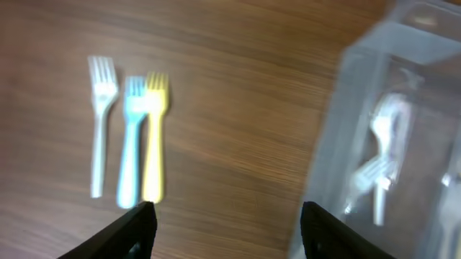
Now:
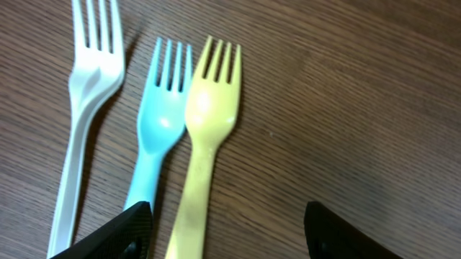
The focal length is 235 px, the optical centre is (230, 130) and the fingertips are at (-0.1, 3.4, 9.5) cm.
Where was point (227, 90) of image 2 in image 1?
[163, 92]
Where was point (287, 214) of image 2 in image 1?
[200, 143]
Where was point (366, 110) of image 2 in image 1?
[225, 93]
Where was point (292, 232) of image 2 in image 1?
[204, 152]
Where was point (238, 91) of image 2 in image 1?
[167, 92]
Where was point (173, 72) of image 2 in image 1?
[139, 88]
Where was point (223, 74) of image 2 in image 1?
[160, 86]
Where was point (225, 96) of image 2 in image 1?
[162, 95]
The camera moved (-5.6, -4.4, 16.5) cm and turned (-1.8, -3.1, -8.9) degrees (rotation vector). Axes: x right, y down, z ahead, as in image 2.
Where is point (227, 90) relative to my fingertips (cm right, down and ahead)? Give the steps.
In image 1: (163, 92)
Lens distortion: small
Without the rotation = (163, 92) rotated by (1.8, 3.1, 8.9) degrees = (183, 76)
Parallax in x = 183 - 227 = -44 px
Pixels from centre = 183 - 230 = -47 px
Depth = (focal length * move right - pixels from centre * move ahead) / parallax = (235 * (-5.6) - (-47) * 16.5) / (-44) = (-1316 - (-775.5)) / (-44) = -540.5 / (-44) = 12.3 cm
Right of the camera = (x - centre x) * depth / focal length = (227 - 230) * 12.3 / 235 = -0.2 cm
Down from the camera = (y - centre y) * depth / focal length = (90 - 130) * 12.3 / 235 = -2.1 cm
Offset = (right, down, depth) - fingertips = (-0.2, -2.1, 12.3) - (-0.1, 3.4, 9.5) = (-0.1, -5.5, 2.8) cm
Between the fingers? no
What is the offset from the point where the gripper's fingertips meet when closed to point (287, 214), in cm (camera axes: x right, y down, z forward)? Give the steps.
In image 1: (200, 143)
Lens distortion: small
Without the rotation = (200, 143) rotated by (1.8, 3.1, 8.9) degrees = (212, 132)
Parallax in y = 132 - 214 = -82 px
Pixels from centre = 132 - 130 = 2 px
Depth = (focal length * move down - pixels from centre * move ahead) / parallax = (235 * (-4.4) - 2 * 16.5) / (-82) = (-1034 - 33) / (-82) = -1067 / (-82) = 13.0 cm
Right of the camera = (x - centre x) * depth / focal length = (287 - 230) * 13.0 / 235 = 3.2 cm
Down from the camera = (y - centre y) * depth / focal length = (214 - 130) * 13.0 / 235 = 4.6 cm
Offset = (right, down, depth) - fingertips = (3.2, 4.6, 13.0) - (-0.1, 3.4, 9.5) = (3.3, 1.2, 3.5) cm
Between the fingers? no
